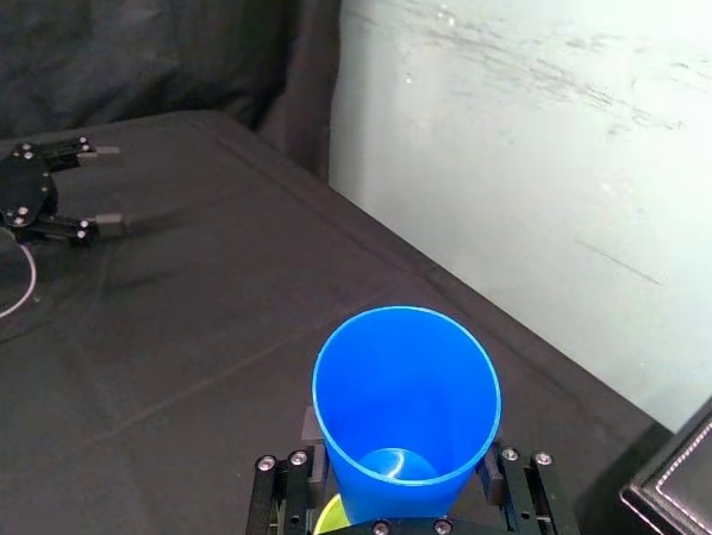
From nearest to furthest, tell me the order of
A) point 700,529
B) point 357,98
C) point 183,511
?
1. point 700,529
2. point 183,511
3. point 357,98

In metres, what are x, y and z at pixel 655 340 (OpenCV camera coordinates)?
(0.398, 0.097, 0.605)

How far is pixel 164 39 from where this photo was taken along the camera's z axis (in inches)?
30.17

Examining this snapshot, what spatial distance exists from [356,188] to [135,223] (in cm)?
60.9

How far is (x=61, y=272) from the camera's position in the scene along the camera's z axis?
48.5 centimetres

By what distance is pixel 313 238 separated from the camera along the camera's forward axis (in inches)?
21.73

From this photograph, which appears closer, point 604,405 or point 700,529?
point 700,529

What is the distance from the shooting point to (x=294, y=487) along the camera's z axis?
146 mm

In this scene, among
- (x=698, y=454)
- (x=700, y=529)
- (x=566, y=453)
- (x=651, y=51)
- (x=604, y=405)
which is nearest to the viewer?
(x=700, y=529)

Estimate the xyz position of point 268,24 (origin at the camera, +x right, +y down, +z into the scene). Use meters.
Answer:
(-0.154, -0.428, 0.830)

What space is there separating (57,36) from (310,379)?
2.201 ft

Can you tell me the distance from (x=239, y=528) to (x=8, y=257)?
398 mm

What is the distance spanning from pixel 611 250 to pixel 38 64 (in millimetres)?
870

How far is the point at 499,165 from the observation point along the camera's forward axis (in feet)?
2.40

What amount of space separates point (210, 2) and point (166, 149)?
10.13 inches

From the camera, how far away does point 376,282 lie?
19.38 inches

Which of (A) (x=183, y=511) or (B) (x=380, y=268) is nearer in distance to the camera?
(A) (x=183, y=511)

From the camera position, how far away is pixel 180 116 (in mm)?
833

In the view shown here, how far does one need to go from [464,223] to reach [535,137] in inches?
8.37

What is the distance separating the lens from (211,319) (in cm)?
44.0

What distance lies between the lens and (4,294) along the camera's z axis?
0.46m

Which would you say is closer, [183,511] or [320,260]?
[183,511]

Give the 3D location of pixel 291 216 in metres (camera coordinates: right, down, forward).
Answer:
(-0.081, -0.064, 0.591)
